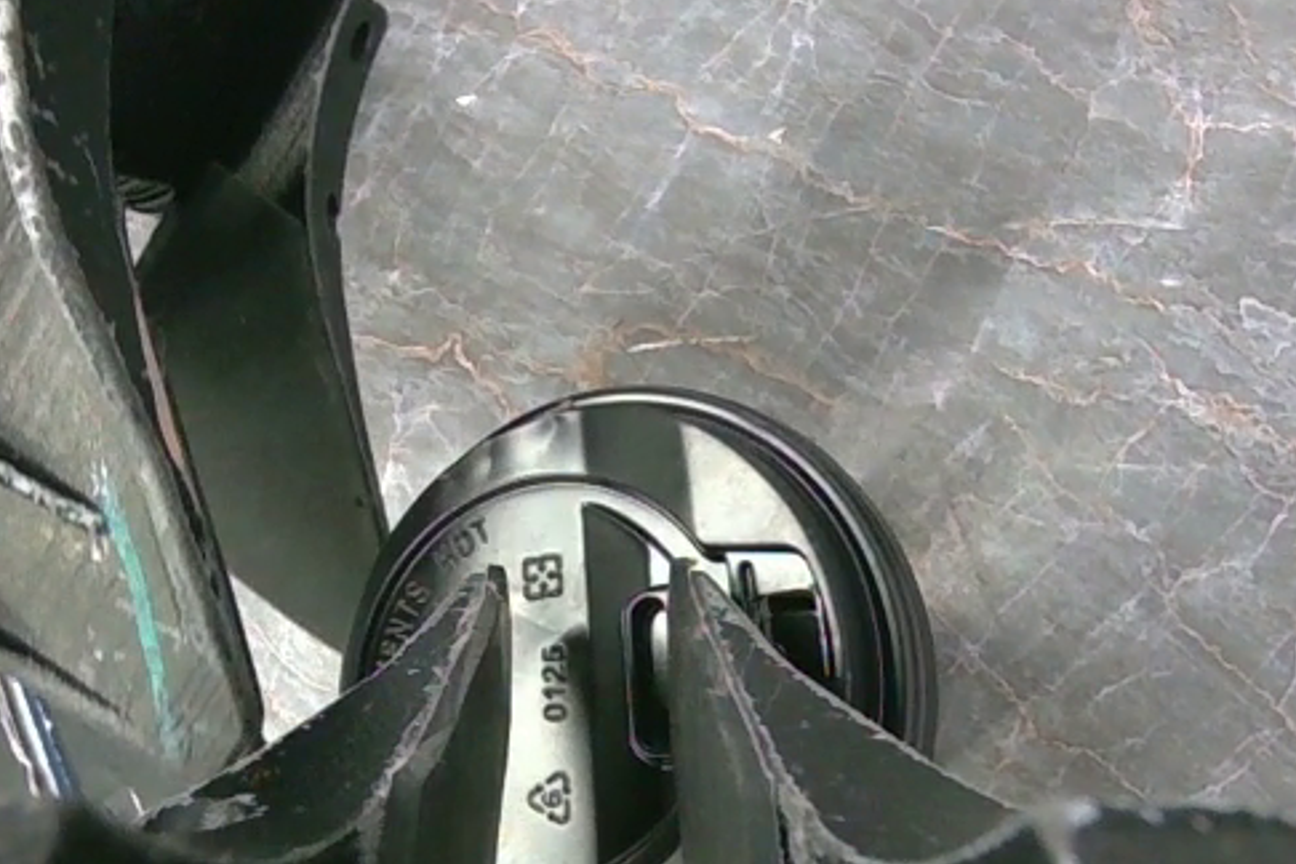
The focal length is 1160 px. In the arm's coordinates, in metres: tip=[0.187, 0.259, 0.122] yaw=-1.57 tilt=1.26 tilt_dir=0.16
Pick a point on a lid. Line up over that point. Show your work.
Lid: pixel (641, 478)
Going straight down, the gripper lands at: (623, 612)
Gap right in the picture: about 0.002 m
Gap up in the picture: about 0.020 m
Picture right, in the arm's axes = (cos(yaw), sin(yaw)) = (cos(-1.57), sin(-1.57)) = (0.001, -1.000)
Picture up, in the arm's axes = (-sin(yaw), cos(yaw)) = (1.000, 0.001)
Move = gap right * picture right + gap up * picture up = 0.002 * (0.001, -1.000) + 0.020 * (1.000, 0.001) = (0.020, -0.002) m
New position = tip + move = (0.187, 0.259) + (0.020, -0.002) = (0.207, 0.257) m
Distance to move = sqrt(0.020^2 + (-0.002)^2) = 0.02010 m
Lined up already (within 0.02 m)? 0.02010 >= 0.02, so no
